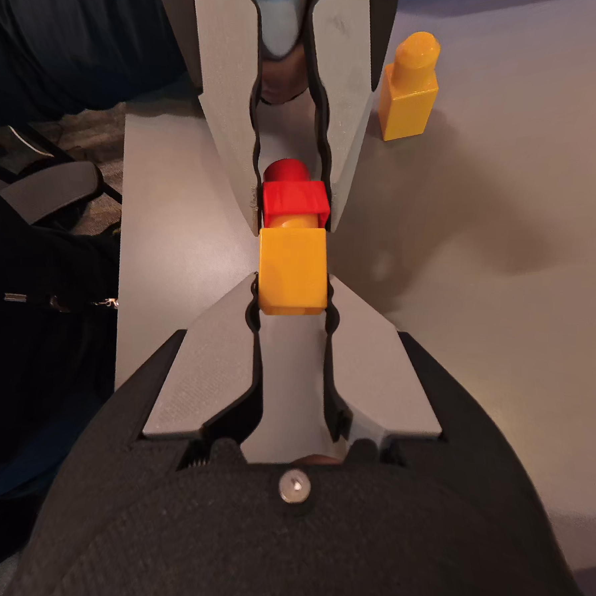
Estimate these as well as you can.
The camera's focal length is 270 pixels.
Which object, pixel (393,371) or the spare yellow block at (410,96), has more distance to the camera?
the spare yellow block at (410,96)
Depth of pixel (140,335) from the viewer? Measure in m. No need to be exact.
approximately 0.22 m
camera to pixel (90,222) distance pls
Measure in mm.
approximately 1223 mm
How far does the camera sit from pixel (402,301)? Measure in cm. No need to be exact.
approximately 20 cm
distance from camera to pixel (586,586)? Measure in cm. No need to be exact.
approximately 15 cm
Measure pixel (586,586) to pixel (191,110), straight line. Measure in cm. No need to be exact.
approximately 45 cm
